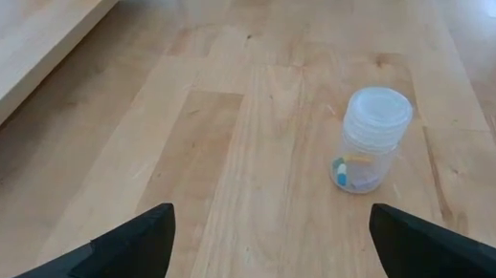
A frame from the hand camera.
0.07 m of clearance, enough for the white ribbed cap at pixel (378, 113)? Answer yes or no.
Yes

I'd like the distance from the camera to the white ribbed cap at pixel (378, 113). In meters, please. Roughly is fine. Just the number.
0.16

